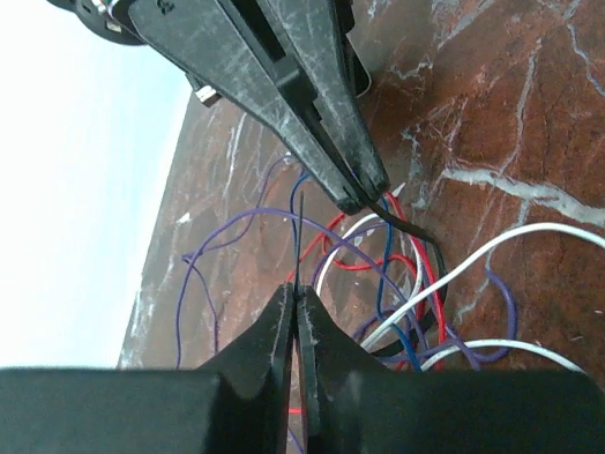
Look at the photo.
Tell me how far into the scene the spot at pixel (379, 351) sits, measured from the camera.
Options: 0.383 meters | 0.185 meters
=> 0.185 meters
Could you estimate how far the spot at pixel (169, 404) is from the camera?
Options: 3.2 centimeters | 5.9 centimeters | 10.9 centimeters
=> 3.2 centimeters
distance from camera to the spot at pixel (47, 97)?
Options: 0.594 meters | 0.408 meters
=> 0.594 meters
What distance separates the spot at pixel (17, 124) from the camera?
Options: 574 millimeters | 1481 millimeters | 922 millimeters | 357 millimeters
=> 574 millimeters
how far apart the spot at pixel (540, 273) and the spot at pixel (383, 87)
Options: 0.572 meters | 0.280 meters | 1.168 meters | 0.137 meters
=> 0.137 meters
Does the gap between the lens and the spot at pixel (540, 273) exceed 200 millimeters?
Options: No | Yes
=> No
